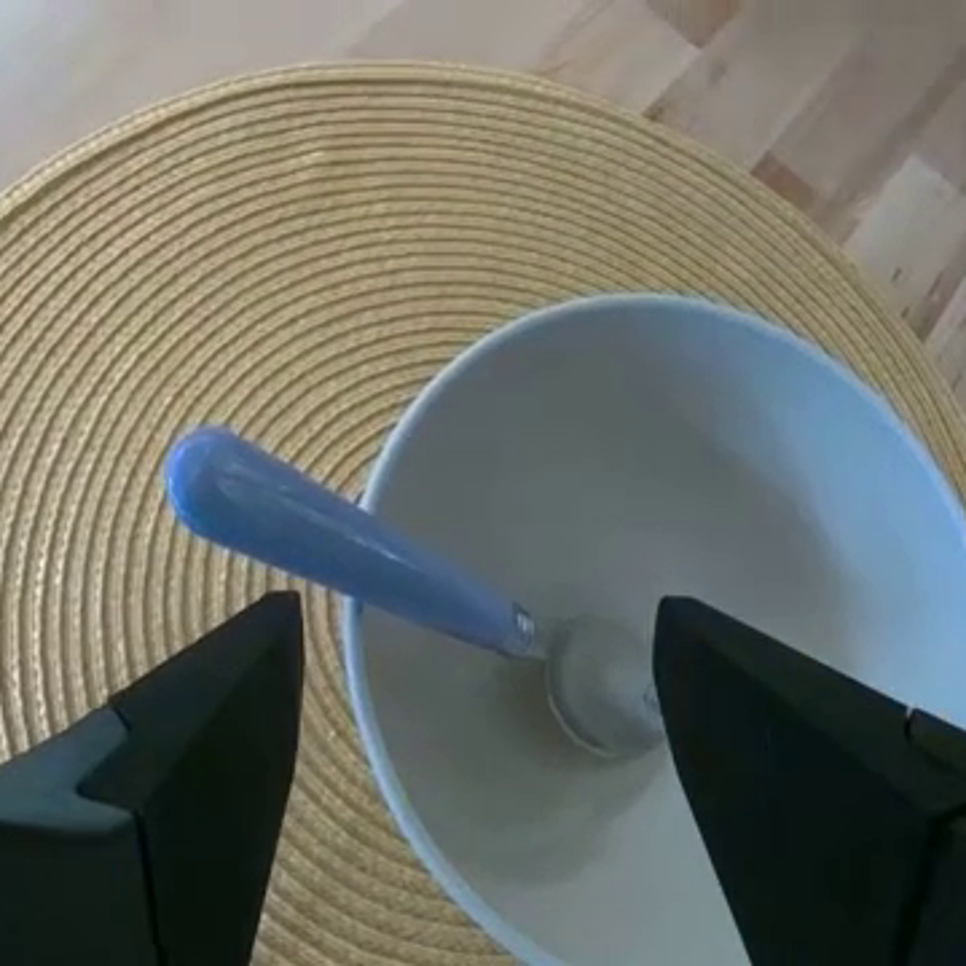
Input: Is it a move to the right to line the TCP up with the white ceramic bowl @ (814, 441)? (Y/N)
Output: Y
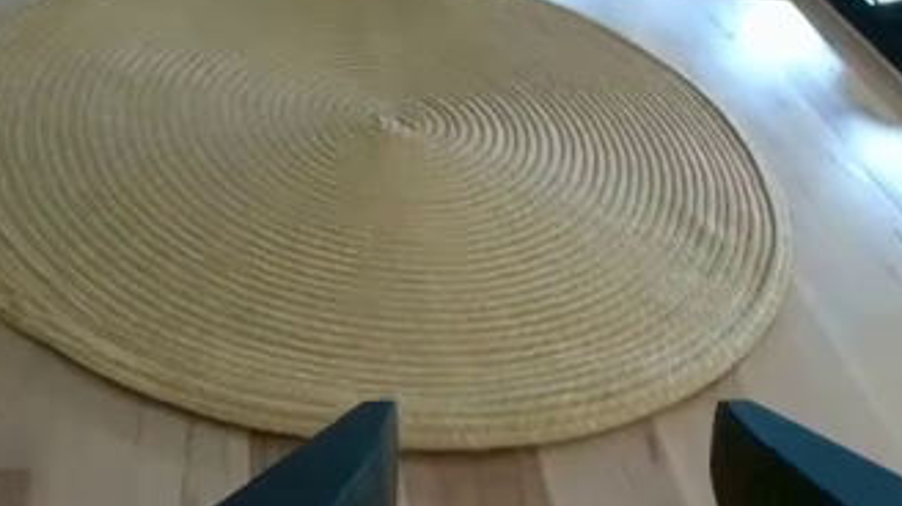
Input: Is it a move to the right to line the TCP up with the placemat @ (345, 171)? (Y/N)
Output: N
